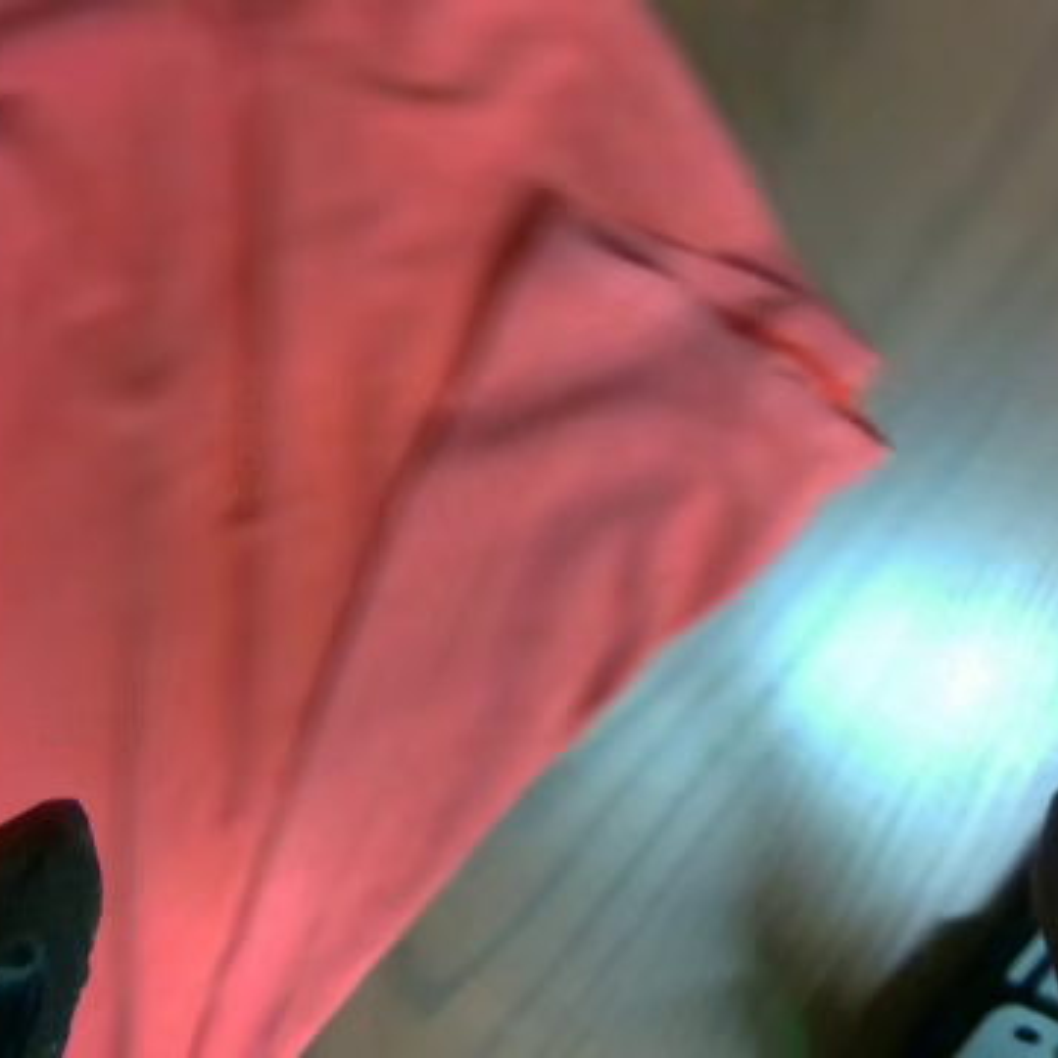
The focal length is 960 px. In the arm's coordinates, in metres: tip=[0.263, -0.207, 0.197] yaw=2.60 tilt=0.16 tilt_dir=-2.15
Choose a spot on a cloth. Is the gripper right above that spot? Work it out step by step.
Cloth: pixel (251, 371)
Where the gripper would land: (557, 457)
Offset right in the picture ≈ -0.093 m
Offset up in the picture ≈ 0.027 m
Picture right, in the arm's axes = (cos(yaw), sin(yaw)) = (cos(2.60), sin(2.60)) = (-0.857, 0.516)
Picture up, in the arm's axes = (-sin(yaw), cos(yaw)) = (-0.516, -0.857)
Move = offset right × picture right + offset up × picture up = -0.093 × (-0.857, 0.516) + 0.027 × (-0.516, -0.857) = (0.066, -0.071) m
Target = tip + move = (0.263, -0.207) + (0.066, -0.071) = (0.329, -0.278) m
Length of the move = √(0.066² + (-0.071)²) = 0.097 m
Lined up (within 0.02 m)? 0.097 ≥ 0.02, so no
